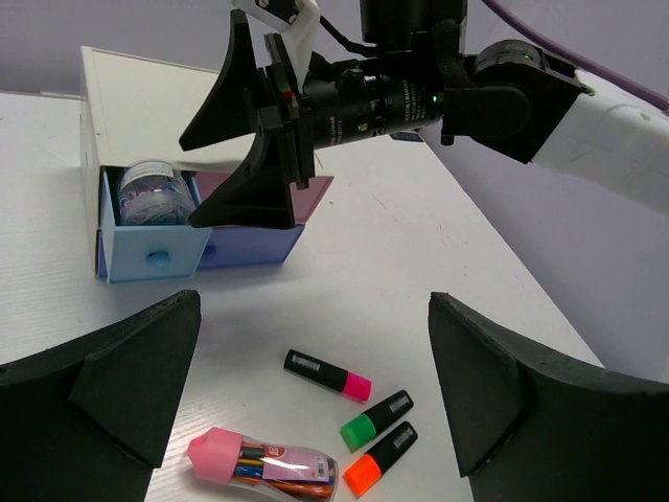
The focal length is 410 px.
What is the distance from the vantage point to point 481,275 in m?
0.742

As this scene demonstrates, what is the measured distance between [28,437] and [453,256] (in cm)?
72.8

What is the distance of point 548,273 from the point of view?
2.745ft

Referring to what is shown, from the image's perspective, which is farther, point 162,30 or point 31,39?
point 162,30

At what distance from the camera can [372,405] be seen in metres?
0.483

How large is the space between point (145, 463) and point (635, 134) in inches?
12.67

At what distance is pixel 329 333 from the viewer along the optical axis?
0.520 metres

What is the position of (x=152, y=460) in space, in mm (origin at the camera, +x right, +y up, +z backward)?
(-48, -56, -111)

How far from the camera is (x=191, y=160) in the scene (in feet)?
1.218

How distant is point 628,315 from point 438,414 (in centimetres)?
46.7

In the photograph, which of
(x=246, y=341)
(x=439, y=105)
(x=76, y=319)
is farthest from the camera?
(x=246, y=341)

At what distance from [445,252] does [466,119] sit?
1.593 ft

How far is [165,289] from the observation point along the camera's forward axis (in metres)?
0.461

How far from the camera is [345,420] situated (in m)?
0.456

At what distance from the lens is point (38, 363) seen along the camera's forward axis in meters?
0.082

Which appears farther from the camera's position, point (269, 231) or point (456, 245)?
point (456, 245)

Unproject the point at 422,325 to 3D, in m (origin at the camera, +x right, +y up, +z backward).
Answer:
(0.140, -0.103, -0.599)

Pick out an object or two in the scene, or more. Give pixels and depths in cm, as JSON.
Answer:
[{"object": "pink-capped pen tube", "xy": [263, 466], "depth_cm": 35.4}, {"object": "periwinkle drawer", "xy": [246, 249], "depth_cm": 49.7}, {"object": "pink marker", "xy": [327, 375], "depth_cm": 46.5}]
